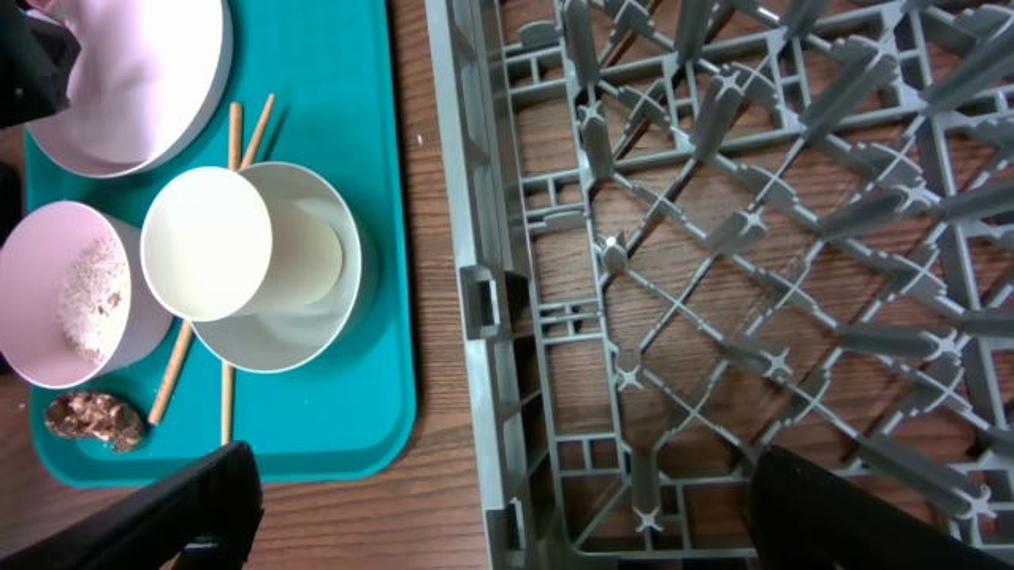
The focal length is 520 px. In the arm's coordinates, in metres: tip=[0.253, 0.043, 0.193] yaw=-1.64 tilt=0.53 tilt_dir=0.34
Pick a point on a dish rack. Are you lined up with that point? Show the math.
Dish rack: pixel (731, 220)
Going straight down, the gripper lands at: (583, 362)
Gap right in the picture ≈ 0.065 m
Gap up in the picture ≈ 0.066 m
Picture right, in the arm's axes = (cos(yaw), sin(yaw)) = (cos(-1.64), sin(-1.64)) = (-0.069, -0.998)
Picture up, in the arm's axes = (-sin(yaw), cos(yaw)) = (0.998, -0.069)
Move = gap right × picture right + gap up × picture up = 0.065 × (-0.069, -0.998) + 0.066 × (0.998, -0.069) = (0.061, -0.069) m
Target = tip + move = (0.253, 0.043) + (0.061, -0.069) = (0.314, -0.026) m
Length of the move = √(0.061² + (-0.069)²) = 0.092 m
Lined up (within 0.02 m)? 0.092 ≥ 0.02, so no
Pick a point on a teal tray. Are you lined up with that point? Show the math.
Teal tray: pixel (325, 414)
Going straight down, the gripper lands at: (583, 362)
Gap right in the picture ≈ -0.163 m
Gap up in the picture ≈ -0.038 m
Picture right, in the arm's axes = (cos(yaw), sin(yaw)) = (cos(-1.64), sin(-1.64)) = (-0.069, -0.998)
Picture up, in the arm's axes = (-sin(yaw), cos(yaw)) = (0.998, -0.069)
Move = gap right × picture right + gap up × picture up = -0.163 × (-0.069, -0.998) + (-0.038) × (0.998, -0.069) = (-0.027, 0.165) m
Target = tip + move = (0.253, 0.043) + (-0.027, 0.165) = (0.226, 0.208) m
Length of the move = √((-0.027)² + 0.165²) = 0.167 m
Lined up (within 0.02 m)? 0.167 ≥ 0.02, so no
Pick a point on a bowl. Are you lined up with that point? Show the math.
Bowl: pixel (65, 227)
Going straight down, the gripper lands at: (583, 362)
Gap right in the picture ≈ -0.344 m
Gap up in the picture ≈ 0.082 m
Picture right, in the arm's axes = (cos(yaw), sin(yaw)) = (cos(-1.64), sin(-1.64)) = (-0.069, -0.998)
Picture up, in the arm's axes = (-sin(yaw), cos(yaw)) = (0.998, -0.069)
Move = gap right × picture right + gap up × picture up = -0.344 × (-0.069, -0.998) + 0.082 × (0.998, -0.069) = (0.106, 0.338) m
Target = tip + move = (0.253, 0.043) + (0.106, 0.338) = (0.359, 0.381) m
Length of the move = √(0.106² + 0.338²) = 0.354 m
Lined up (within 0.02 m)? 0.354 ≥ 0.02, so no
